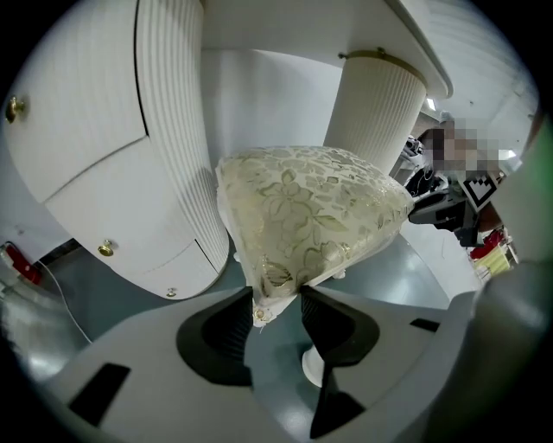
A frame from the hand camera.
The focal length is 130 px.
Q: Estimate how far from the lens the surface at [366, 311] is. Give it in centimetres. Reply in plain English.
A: In camera coordinates, the surface at [366, 311] has a depth of 4.8cm.
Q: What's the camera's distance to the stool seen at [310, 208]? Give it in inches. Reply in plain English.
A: The stool seen at [310, 208] is at a depth of 4.3in.
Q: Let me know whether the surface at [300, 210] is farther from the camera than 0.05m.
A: Yes
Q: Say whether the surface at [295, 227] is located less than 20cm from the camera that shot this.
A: Yes
